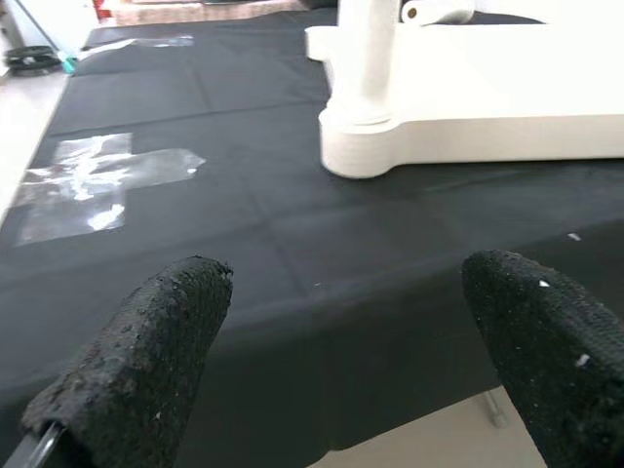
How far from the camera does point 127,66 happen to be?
449mm

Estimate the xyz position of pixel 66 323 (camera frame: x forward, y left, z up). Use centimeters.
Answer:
(15.8, 9.9, -3.5)

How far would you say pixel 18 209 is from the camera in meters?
0.22

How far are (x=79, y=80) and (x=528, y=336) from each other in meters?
0.47

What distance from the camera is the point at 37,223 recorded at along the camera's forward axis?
0.21 meters

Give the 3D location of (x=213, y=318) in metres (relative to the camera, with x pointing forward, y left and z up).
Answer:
(0.090, 0.023, -0.019)

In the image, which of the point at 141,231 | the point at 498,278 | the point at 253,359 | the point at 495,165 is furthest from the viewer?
the point at 495,165

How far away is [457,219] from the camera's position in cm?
21.0

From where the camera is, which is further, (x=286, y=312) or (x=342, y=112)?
(x=342, y=112)

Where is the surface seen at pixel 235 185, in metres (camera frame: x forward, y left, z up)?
(0.240, 0.048, 0.030)

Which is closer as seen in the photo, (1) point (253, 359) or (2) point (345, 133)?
(1) point (253, 359)

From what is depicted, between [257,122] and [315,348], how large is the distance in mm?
209

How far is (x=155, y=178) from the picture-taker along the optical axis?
24.7cm

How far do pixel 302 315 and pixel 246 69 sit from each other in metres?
0.35

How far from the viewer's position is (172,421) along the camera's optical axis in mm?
68

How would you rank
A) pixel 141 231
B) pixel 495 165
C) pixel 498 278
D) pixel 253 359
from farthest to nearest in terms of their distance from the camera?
pixel 495 165, pixel 141 231, pixel 253 359, pixel 498 278

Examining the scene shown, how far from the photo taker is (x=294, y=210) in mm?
218

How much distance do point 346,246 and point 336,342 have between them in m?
0.05

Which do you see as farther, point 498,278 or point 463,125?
point 463,125

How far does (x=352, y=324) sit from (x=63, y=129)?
281 millimetres

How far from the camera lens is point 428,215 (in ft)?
0.70

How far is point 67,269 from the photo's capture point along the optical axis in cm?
18.2

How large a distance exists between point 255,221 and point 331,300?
6.6 cm
